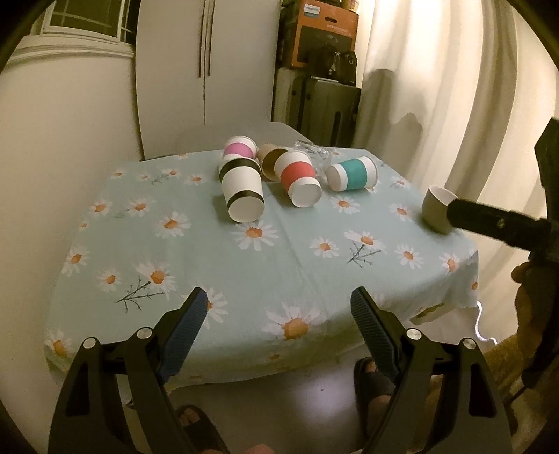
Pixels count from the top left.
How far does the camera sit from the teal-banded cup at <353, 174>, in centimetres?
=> 39.2 cm.
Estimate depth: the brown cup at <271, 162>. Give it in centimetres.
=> 41.2 cm.
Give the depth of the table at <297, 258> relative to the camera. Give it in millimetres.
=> 282 mm.
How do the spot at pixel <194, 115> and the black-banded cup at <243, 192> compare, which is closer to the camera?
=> The black-banded cup at <243, 192>.
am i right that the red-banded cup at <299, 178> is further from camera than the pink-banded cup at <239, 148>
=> No.
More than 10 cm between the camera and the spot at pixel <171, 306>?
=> Yes.
